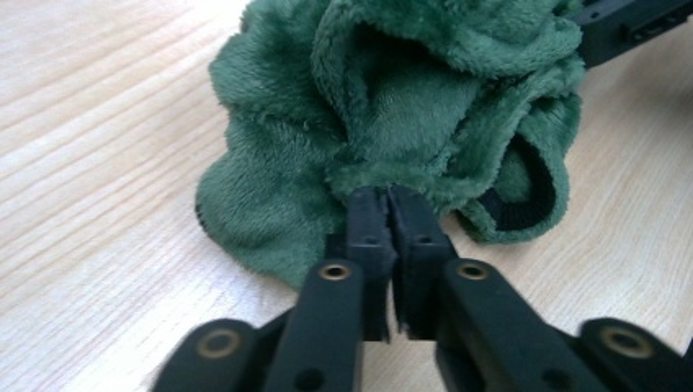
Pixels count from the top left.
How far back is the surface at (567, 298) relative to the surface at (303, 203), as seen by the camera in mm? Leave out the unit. 45
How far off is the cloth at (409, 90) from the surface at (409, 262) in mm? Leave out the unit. 71
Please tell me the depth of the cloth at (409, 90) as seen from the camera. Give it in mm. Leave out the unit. 124
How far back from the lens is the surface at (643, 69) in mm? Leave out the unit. 202
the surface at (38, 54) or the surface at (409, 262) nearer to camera surface at (409, 262)
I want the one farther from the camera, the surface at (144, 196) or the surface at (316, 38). surface at (144, 196)
